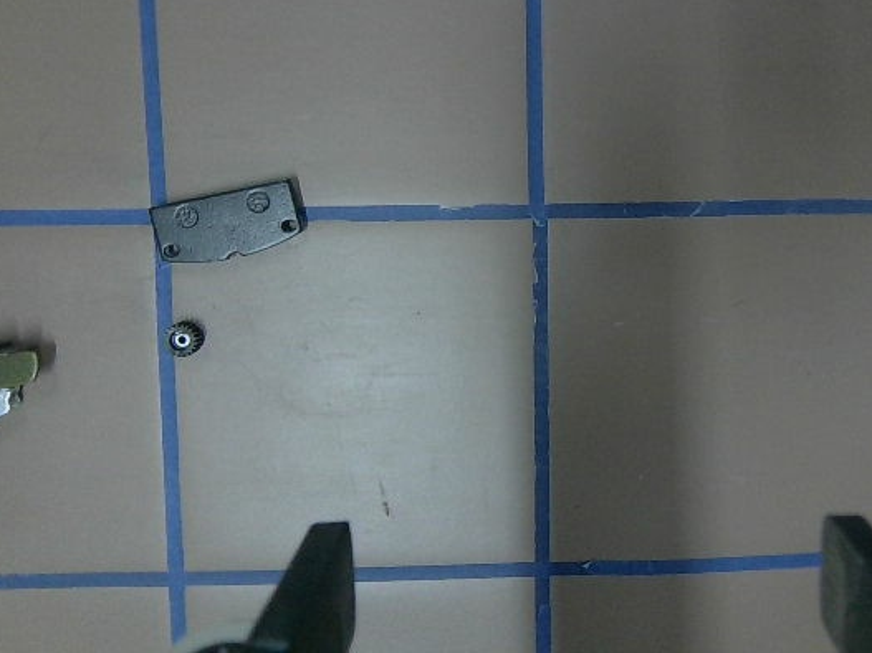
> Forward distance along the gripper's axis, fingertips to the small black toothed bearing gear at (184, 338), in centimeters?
about 32.5 cm
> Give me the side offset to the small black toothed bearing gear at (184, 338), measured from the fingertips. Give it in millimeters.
left 230 mm
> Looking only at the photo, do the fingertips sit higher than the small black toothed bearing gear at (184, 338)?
no
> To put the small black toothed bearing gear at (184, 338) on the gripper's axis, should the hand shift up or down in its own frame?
down
